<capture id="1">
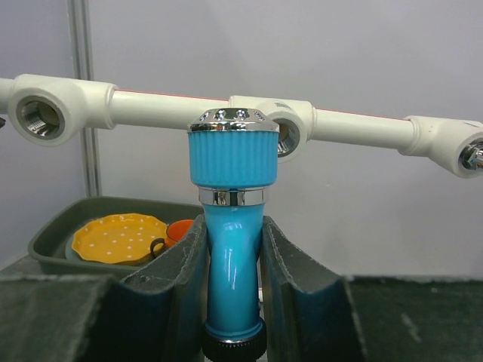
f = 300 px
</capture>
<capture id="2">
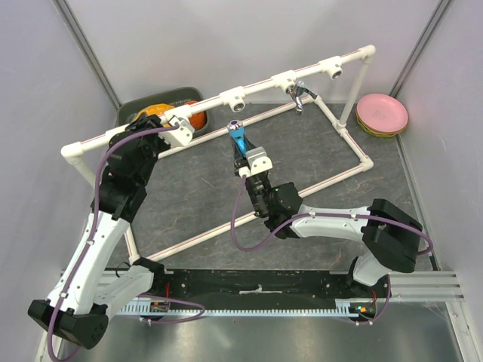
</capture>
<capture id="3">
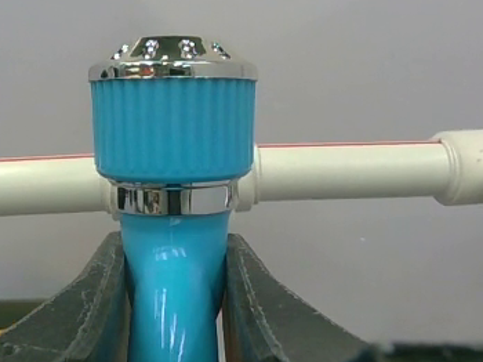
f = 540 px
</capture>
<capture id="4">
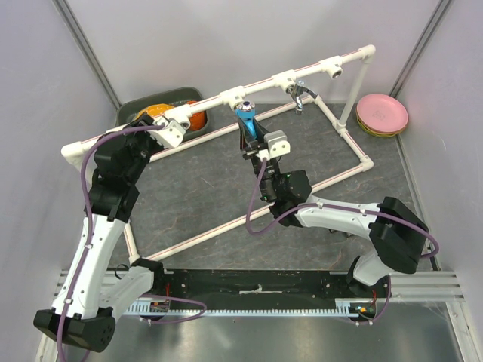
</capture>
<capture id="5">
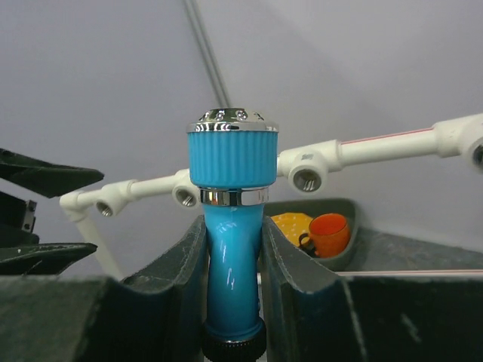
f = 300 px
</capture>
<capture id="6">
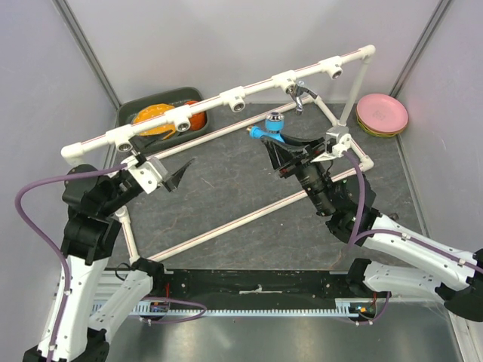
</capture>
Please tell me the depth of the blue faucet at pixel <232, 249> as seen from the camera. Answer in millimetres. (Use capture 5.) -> about 110 mm
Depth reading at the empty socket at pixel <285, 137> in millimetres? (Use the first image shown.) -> about 201 mm
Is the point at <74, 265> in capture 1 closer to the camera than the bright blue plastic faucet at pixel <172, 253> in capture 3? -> no
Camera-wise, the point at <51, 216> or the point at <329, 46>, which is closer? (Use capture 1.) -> the point at <329, 46>
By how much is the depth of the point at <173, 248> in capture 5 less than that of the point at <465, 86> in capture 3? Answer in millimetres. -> 452 mm
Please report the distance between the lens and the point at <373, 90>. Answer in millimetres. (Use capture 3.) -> about 579 mm
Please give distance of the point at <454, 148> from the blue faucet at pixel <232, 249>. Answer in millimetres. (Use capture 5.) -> about 249 mm
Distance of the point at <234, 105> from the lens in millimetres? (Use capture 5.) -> about 917 mm
